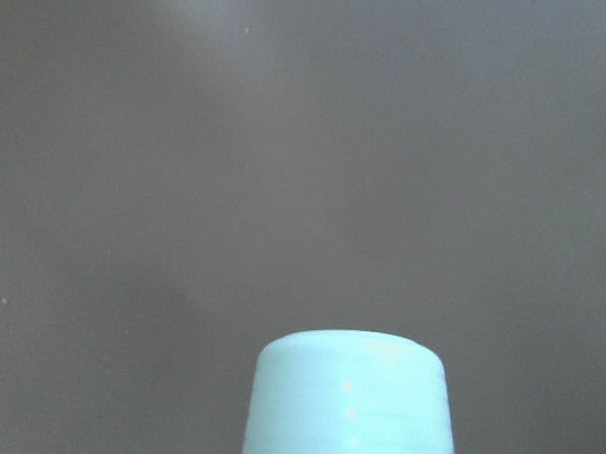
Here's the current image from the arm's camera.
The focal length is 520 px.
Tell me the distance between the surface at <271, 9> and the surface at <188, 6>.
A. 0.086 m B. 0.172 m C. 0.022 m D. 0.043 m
D.
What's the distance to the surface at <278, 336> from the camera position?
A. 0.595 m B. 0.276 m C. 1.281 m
B.
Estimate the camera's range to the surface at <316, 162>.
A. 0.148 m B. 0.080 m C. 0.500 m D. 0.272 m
D.
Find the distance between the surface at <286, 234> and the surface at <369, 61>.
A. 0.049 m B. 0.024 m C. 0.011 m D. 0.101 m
D.
